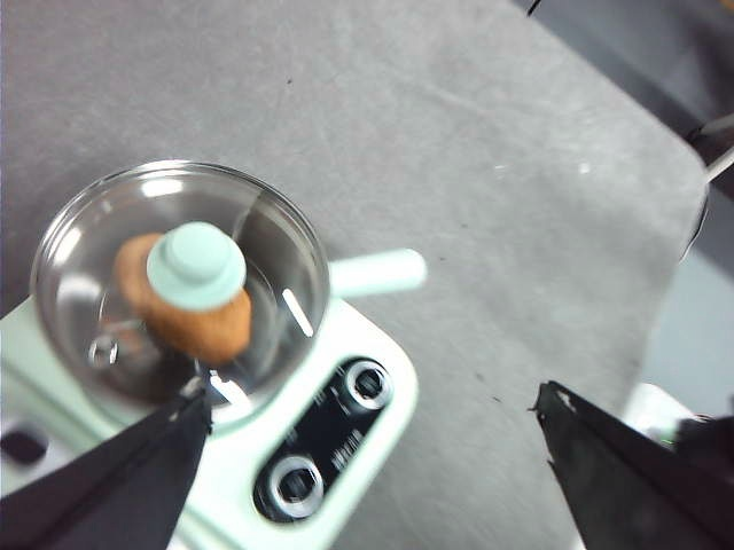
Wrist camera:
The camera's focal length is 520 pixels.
Operator: Guess how far the potato near (210, 334) is from the lens.
(A) 586 mm
(B) 282 mm
(C) 2532 mm
(D) 1218 mm
Robot: B
Operator: Guess how far the spot at pixel (119, 462) is from the lens.
(A) 88 mm
(B) 54 mm
Robot: A
Operator: Guess how far the spot at pixel (403, 332) is from the lens.
(A) 691 mm
(B) 972 mm
(C) 349 mm
(D) 491 mm
Robot: D
Operator: Guess how far the spot at pixel (98, 215) is from the lens.
(A) 300 mm
(B) 1228 mm
(C) 606 mm
(D) 148 mm
Robot: A
Operator: Guess how far the spot at pixel (684, 213) is from the lens.
(A) 696 mm
(B) 1402 mm
Robot: A
Operator: Guess how far the spot at pixel (404, 447) is from the lens.
(A) 652 mm
(B) 447 mm
Robot: B
Operator: distance camera the spot at pixel (506, 471)
(A) 308 mm
(B) 711 mm
(C) 468 mm
Robot: C
